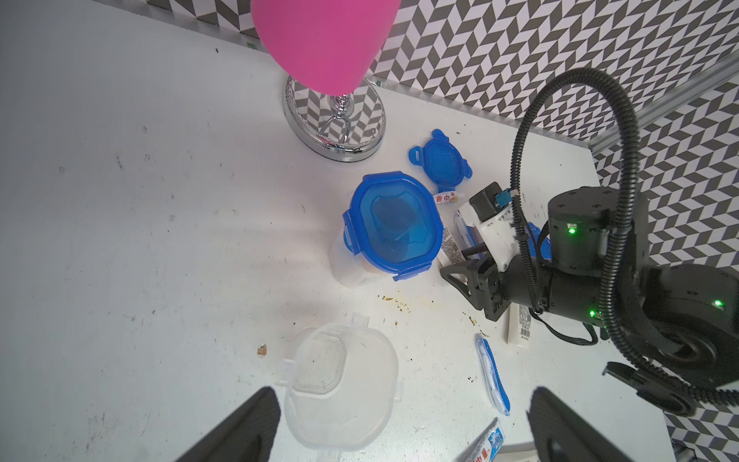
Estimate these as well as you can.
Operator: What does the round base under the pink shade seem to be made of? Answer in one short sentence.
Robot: It seems to be made of shiny, polished metal.
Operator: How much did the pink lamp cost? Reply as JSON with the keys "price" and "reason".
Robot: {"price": null, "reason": "The photo doesn't show what the lamp cost, so I can't tell."}
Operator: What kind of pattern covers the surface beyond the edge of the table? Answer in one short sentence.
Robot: It has a repeating geometric pattern of grey, black and white diamond shapes.
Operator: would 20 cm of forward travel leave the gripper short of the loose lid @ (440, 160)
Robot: yes
